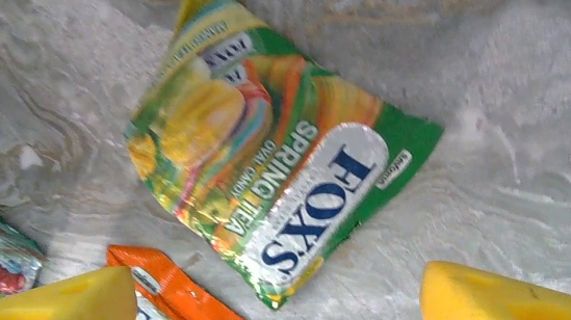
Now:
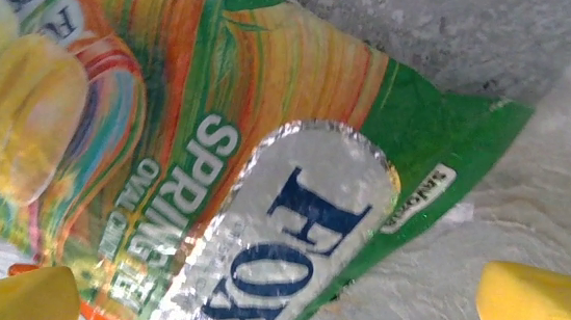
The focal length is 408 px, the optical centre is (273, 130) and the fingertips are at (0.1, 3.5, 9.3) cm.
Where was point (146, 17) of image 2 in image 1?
[276, 77]
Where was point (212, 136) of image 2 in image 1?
[304, 130]
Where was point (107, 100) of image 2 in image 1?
[253, 111]
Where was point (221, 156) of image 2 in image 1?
[307, 139]
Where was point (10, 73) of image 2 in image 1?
[200, 97]
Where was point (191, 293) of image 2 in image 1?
[281, 215]
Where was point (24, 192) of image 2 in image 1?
[192, 159]
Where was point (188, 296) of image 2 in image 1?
[278, 217]
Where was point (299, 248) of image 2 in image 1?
[341, 186]
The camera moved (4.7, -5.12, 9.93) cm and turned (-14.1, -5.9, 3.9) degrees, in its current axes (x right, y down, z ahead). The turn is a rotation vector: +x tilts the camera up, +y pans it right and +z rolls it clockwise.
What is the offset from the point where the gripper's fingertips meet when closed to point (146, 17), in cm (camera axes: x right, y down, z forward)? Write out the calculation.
Match in image 1: (276, 77)
Lens distortion: small
Without the rotation = (276, 77) rotated by (14.1, 5.9, -3.9) degrees = (312, -33)
Disparity in x = 312 - 146 = 166 px
Pixels from centre = 312 - 273 = 39 px
Depth = (focal length * move right - pixels from centre * move ahead) / disparity = (408 * 4.7 - 39 * 9.93) / 166 = (1917.6 - 387.27) / 166 = 1530.33 / 166 = 9.2 cm
Right of the camera = (x - centre x) * depth / focal length = (146 - 273) * 9.2 / 408 = -2.9 cm
Down from the camera = (y - centre y) * depth / focal length = (17 - 130) * 9.2 / 408 = -2.5 cm
Offset = (right, down, depth) - fingertips = (-2.9, -2.5, 9.2) - (0.1, 3.5, 9.3) = (-3.0, -6.0, -0.1) cm
If I closed now, would that point be between the fingertips? no
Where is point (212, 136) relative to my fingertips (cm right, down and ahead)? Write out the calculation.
Match in image 1: (304, 130)
Lens distortion: small
Without the rotation = (304, 130) rotated by (14.1, 5.9, -3.9) degrees = (345, 23)
Disparity in x = 345 - 212 = 133 px
Pixels from centre = 345 - 273 = 72 px
Depth = (focal length * move right - pixels from centre * move ahead) / disparity = (408 * 4.7 - 72 * 9.93) / 133 = (1917.6 - 714.96) / 133 = 1202.64 / 133 = 9.0 cm
Right of the camera = (x - centre x) * depth / focal length = (212 - 273) * 9.0 / 408 = -1.3 cm
Down from the camera = (y - centre y) * depth / focal length = (136 - 130) * 9.0 / 408 = 0.1 cm
Offset = (right, down, depth) - fingertips = (-1.3, 0.1, 9.0) - (0.1, 3.5, 9.3) = (-1.4, -3.4, -0.3) cm
If I closed now, would that point be between the fingertips? no
